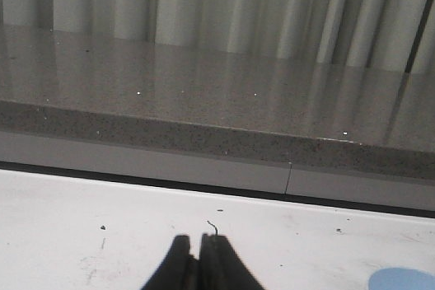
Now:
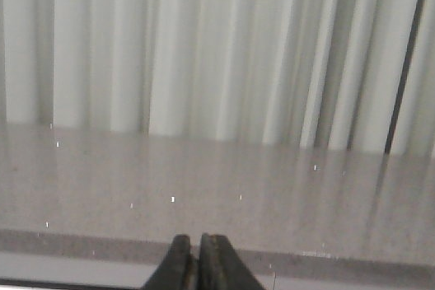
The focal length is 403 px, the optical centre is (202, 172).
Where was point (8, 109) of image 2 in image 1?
[5, 9]
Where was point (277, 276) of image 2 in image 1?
[293, 165]
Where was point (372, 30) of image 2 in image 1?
out of view
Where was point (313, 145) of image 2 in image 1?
[330, 61]
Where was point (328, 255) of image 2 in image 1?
[350, 142]
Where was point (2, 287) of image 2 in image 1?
[1, 167]
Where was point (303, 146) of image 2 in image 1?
[320, 61]
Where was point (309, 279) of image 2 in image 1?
[327, 168]
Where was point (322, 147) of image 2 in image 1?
[340, 64]
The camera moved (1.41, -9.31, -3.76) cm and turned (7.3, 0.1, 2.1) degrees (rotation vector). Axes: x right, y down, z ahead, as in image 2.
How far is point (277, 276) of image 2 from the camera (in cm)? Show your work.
Match in image 1: (293, 165)
Lens distortion: small
With the camera's turn undone = (293, 165) rotated by (-7.3, -0.1, -2.1) degrees = (293, 213)
Parallax in y = 213 - 276 = -63 px
Pixels from centre = 213 - 172 = 41 px
Depth = (focal length * move down - pixels from centre * move ahead) / parallax = (403 * (-9.31) - 41 * (-3.76)) / (-63) = (-3751.93 - (-154.16)) / (-63) = -3597.77 / (-63) = 57.1 cm
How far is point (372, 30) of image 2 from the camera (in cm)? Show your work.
Match in image 1: out of view, so can't triangulate
Estimated depth ~ 109.3 cm
